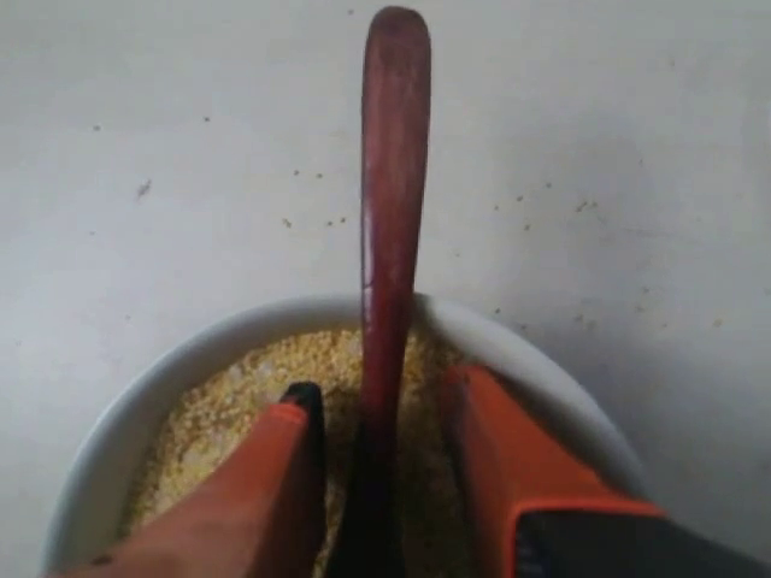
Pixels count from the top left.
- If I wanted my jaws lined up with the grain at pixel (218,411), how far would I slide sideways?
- 38 mm to the left.
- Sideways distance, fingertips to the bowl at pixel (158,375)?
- 49 mm to the left.
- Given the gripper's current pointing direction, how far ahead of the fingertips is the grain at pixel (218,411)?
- 11 mm.
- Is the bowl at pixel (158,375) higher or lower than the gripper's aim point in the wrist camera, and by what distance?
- 7 mm up.
